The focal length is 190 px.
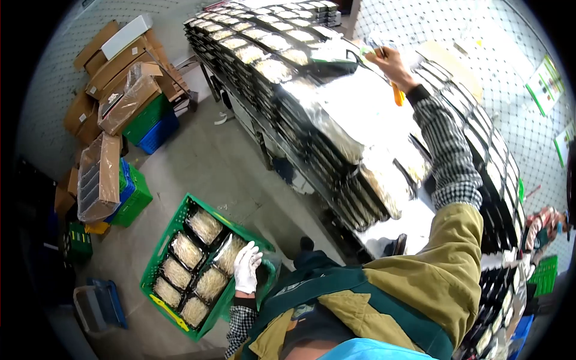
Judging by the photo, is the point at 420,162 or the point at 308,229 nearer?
the point at 420,162

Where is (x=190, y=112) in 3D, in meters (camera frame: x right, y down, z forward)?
(-1.308, -0.862, 1.878)

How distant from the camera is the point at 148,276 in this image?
614mm

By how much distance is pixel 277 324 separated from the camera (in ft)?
0.712

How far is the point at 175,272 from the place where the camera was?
66.0 centimetres

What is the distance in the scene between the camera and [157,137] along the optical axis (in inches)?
62.94

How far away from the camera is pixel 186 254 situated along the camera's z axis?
27.66 inches

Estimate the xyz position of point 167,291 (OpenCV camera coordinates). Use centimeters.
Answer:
(-63.6, 53.2, 62.2)

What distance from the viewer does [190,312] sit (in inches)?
23.75

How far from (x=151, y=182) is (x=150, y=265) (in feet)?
4.783

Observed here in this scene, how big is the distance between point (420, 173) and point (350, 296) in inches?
16.48

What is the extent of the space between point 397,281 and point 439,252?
75 millimetres

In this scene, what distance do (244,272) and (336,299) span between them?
0.289 metres

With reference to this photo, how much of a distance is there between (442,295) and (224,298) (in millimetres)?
761

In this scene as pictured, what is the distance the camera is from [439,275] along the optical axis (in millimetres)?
153

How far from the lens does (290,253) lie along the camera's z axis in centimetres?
137.6

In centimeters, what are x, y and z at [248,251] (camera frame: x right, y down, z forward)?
(-13.9, 19.5, 48.6)

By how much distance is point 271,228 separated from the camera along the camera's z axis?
1471 millimetres

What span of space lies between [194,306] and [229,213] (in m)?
0.954
